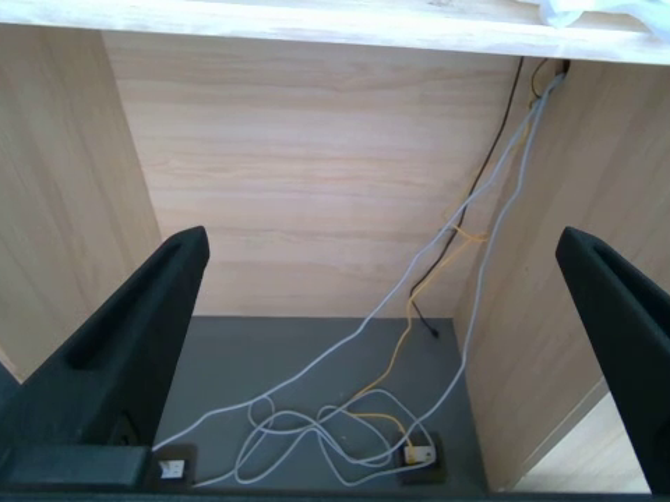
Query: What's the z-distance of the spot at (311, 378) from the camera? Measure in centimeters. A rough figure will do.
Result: 117 centimeters
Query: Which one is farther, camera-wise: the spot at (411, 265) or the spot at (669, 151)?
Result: the spot at (411, 265)
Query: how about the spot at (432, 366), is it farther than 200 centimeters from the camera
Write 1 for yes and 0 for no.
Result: 0
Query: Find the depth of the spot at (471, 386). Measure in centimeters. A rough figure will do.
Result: 115 centimeters
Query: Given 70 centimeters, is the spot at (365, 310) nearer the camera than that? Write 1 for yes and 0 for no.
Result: 0
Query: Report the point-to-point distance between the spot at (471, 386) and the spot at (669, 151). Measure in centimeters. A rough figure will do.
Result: 75 centimeters
